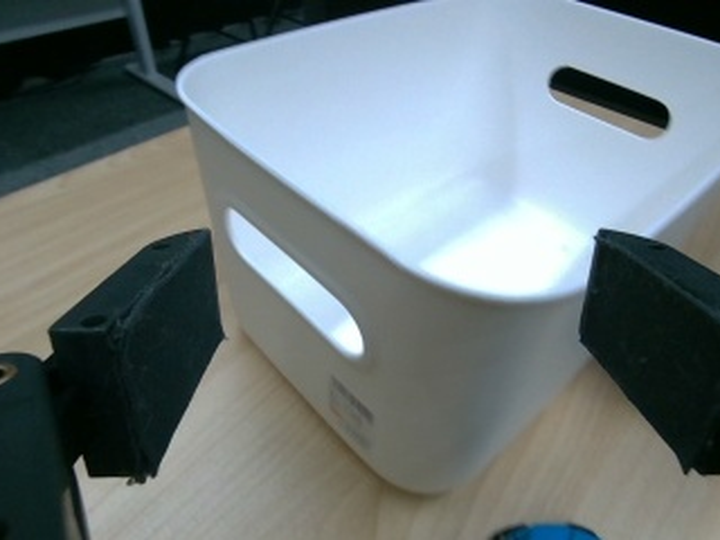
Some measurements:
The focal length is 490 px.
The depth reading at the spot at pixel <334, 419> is 22.8 centimetres.
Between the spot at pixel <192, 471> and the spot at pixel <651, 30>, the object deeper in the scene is the spot at pixel <651, 30>.
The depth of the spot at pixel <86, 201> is 37.1 centimetres.
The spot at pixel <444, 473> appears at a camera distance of 20.4 centimetres.
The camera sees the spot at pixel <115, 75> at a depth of 201.0 centimetres.
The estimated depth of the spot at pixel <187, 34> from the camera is 219.3 centimetres.
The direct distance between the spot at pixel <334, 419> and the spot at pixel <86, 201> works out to 27.1 centimetres.
